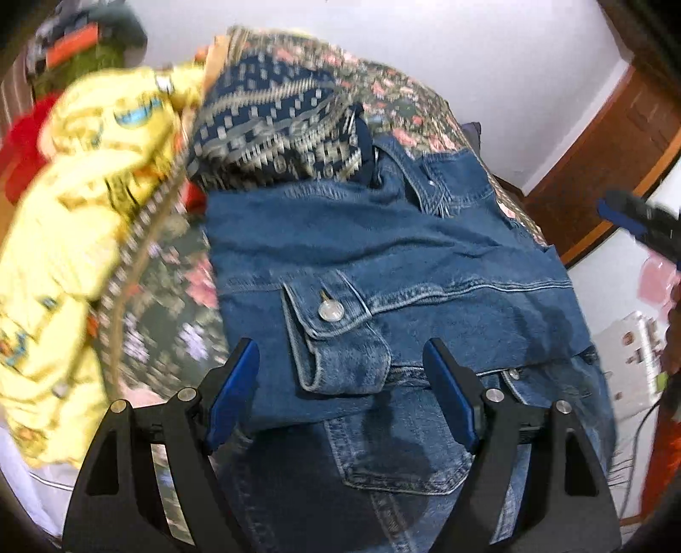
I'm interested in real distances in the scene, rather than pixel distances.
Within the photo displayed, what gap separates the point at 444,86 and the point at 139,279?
167.4cm

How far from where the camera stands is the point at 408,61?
3.401 ft

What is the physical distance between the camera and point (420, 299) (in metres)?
0.201

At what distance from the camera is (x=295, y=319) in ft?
0.598

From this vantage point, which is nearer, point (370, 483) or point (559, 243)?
point (370, 483)

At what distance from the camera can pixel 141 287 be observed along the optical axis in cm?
19.7

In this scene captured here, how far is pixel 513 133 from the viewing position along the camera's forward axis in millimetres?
1400

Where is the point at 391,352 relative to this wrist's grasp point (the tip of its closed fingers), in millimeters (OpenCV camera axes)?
(34, 17, 36)

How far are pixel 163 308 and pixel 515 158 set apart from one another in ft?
7.557

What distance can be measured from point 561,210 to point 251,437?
232.4 centimetres

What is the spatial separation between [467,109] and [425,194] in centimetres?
157.2

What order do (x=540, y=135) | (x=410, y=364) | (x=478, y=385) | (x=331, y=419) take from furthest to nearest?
(x=540, y=135) → (x=410, y=364) → (x=331, y=419) → (x=478, y=385)

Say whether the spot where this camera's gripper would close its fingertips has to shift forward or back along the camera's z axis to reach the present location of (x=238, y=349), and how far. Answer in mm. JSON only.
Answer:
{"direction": "back", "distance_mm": 32}

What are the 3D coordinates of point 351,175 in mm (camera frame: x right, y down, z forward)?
(11, -98, 247)

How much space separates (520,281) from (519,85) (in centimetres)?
174.7

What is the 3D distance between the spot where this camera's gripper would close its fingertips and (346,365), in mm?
37

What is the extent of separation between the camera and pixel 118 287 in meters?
0.190

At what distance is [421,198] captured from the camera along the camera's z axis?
0.263 metres

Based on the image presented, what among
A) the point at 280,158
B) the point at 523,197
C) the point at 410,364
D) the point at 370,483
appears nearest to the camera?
the point at 370,483

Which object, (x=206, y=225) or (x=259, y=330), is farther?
(x=206, y=225)

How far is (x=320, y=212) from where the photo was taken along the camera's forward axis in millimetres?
225

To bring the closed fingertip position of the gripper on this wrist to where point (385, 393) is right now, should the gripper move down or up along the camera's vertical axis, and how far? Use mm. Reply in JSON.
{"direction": "down", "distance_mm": 42}

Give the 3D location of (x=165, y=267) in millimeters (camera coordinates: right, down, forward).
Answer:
(-176, -7, 221)

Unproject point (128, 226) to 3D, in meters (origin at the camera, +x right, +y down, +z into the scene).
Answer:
(-0.234, -0.052, 0.214)

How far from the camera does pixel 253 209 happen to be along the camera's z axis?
0.212 m

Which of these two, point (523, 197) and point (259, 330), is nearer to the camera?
point (259, 330)
